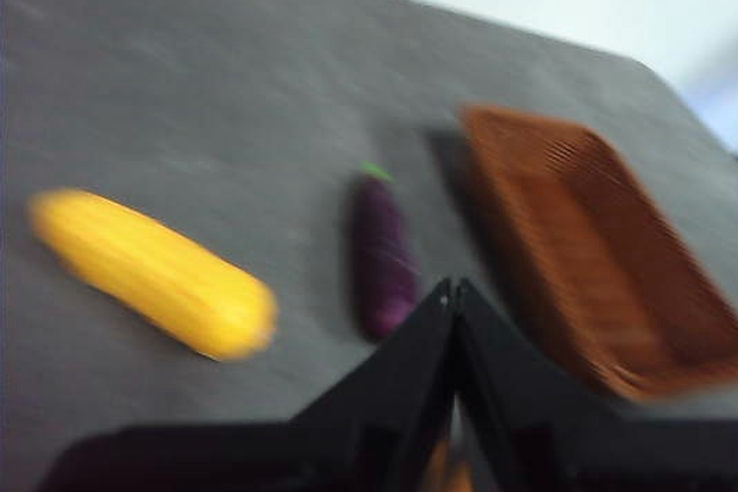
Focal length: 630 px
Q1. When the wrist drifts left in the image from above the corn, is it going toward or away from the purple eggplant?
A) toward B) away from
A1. B)

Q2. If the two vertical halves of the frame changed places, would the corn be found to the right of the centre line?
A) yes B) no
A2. A)

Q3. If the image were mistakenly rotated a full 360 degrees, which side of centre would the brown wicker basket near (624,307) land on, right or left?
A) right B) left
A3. A)

